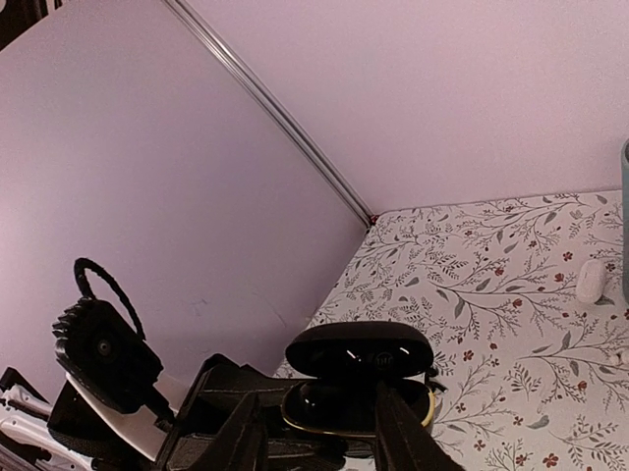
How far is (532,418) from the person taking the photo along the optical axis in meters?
0.293

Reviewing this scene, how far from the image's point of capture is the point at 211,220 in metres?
0.690

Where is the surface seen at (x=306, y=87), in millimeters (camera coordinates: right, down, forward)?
(-21, -315, 681)

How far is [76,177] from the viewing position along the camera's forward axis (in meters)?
0.532

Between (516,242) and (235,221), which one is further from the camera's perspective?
(235,221)

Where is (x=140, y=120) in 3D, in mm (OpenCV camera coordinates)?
(-365, -235, 605)

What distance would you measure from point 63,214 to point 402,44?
681 mm

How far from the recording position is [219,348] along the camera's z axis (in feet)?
2.239

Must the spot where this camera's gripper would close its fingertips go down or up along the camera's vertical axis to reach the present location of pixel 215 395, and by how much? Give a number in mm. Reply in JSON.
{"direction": "down", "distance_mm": 28}

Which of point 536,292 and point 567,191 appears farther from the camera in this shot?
point 567,191

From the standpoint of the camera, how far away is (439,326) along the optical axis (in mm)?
496

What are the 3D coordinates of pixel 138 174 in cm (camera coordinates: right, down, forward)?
(-35.7, -11.9, 60.5)

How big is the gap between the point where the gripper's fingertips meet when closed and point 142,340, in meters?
0.099

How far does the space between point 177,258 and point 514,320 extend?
61.6 cm

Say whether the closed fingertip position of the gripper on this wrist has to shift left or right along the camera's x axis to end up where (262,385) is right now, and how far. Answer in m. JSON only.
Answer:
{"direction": "left", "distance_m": 0.025}

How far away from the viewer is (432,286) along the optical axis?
0.569 meters

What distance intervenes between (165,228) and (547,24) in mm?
738

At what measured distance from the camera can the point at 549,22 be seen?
299 millimetres

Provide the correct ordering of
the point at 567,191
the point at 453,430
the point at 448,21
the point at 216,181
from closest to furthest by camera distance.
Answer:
the point at 453,430 → the point at 448,21 → the point at 567,191 → the point at 216,181

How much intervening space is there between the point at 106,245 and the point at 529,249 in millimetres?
756

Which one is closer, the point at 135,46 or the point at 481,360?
the point at 481,360

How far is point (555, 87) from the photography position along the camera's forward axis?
0.364 m

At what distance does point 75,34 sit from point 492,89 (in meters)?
0.825

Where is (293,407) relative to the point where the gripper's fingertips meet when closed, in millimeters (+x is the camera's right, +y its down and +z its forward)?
(-9, 8, 13)

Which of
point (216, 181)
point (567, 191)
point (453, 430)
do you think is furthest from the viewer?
point (216, 181)

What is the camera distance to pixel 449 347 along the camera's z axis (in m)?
0.454

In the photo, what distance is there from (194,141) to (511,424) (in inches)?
29.40
